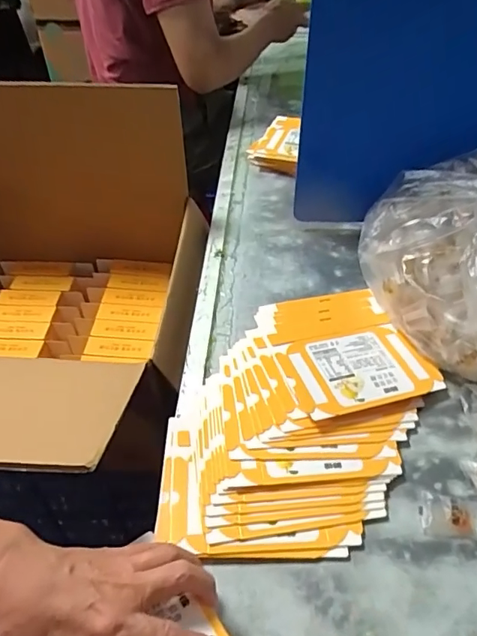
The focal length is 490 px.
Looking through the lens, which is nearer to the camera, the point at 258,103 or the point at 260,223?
the point at 260,223

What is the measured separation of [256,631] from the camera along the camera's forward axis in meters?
0.39

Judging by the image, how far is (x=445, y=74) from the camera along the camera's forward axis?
0.61 metres

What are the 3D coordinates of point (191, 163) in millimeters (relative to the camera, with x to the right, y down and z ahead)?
(-110, -364, 1155)

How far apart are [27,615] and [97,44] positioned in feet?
3.48

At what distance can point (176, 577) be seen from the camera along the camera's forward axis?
345 mm

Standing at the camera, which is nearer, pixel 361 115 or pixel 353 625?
pixel 353 625

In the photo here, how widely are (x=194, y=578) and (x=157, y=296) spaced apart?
52.5 cm

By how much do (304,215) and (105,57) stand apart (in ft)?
2.01

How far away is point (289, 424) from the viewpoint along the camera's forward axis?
1.603 ft

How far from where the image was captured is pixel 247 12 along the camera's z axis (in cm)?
111.6

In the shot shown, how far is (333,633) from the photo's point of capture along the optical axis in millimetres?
389

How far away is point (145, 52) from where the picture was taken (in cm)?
97.6

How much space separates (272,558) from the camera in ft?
1.40

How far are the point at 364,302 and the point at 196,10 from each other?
594 millimetres

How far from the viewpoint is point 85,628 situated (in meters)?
0.31

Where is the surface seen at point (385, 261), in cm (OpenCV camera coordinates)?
(17.8, -6.9, 59.7)

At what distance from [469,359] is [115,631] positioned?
0.41 m

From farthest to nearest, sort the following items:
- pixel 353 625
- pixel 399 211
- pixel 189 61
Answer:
pixel 189 61, pixel 399 211, pixel 353 625

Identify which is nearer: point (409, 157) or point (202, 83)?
point (409, 157)

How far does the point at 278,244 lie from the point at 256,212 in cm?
9.0

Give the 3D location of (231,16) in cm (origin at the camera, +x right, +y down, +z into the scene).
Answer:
(-1.6, -68.5, 111.6)

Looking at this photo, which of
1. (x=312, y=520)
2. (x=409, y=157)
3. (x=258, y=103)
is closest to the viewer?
(x=312, y=520)
